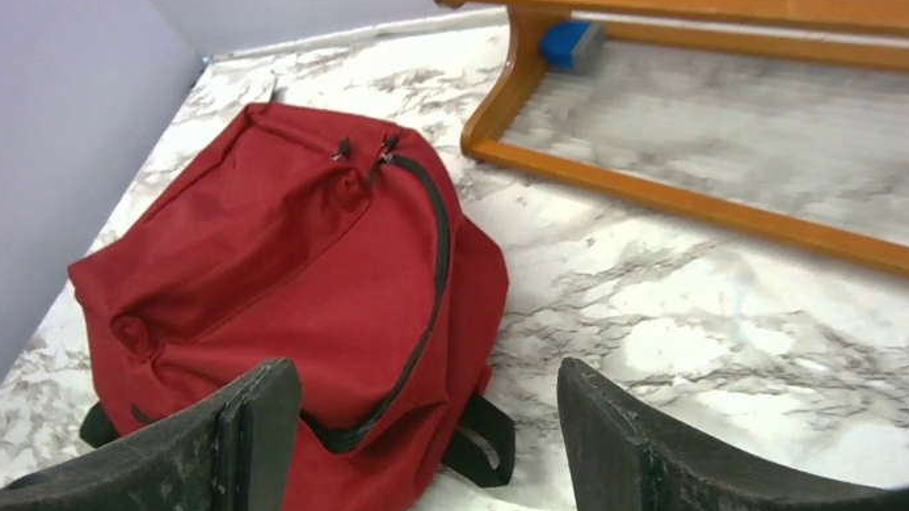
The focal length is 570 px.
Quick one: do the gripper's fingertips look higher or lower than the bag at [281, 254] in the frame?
Lower.
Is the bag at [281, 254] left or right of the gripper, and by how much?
Left by 125 millimeters.
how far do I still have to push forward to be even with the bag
234 millimeters.
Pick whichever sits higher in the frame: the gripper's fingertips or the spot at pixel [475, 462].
The gripper's fingertips.
